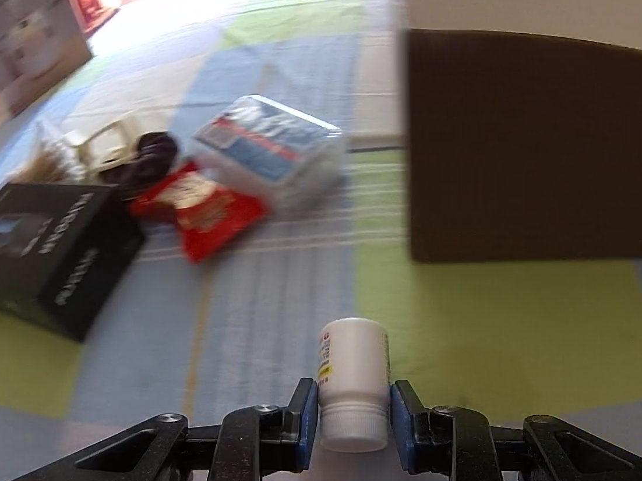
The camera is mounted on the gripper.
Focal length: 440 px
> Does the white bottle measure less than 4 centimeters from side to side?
Yes.
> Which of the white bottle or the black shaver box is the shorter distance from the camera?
The white bottle.
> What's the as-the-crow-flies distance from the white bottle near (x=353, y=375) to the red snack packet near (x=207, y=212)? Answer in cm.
13.3 centimeters.
